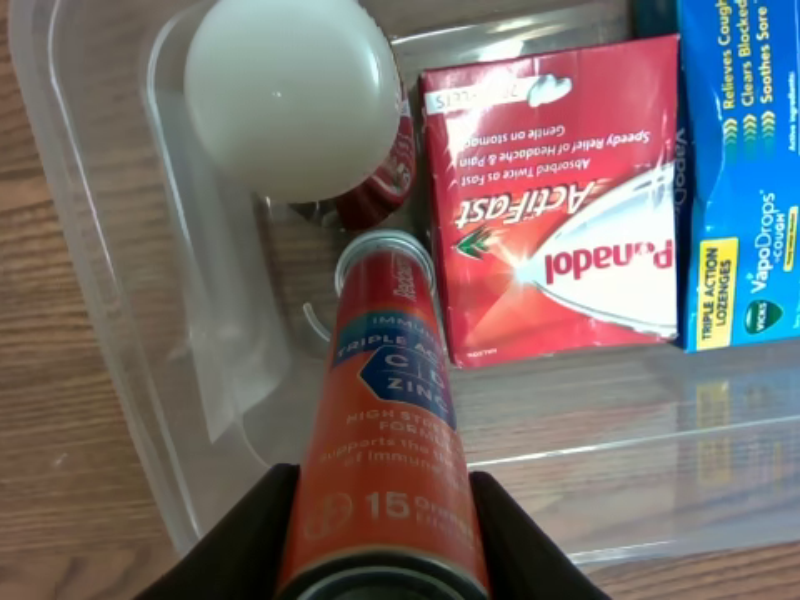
The lateral correction needed for the white cap at column 294, row 89 is to the left.
Ignoring sideways offset, the container at column 667, row 452 is ahead of the fingertips along the approach axis by 4in.
Compared with the fingertips, the container at column 667, row 452 sits off to the side by 5in right.
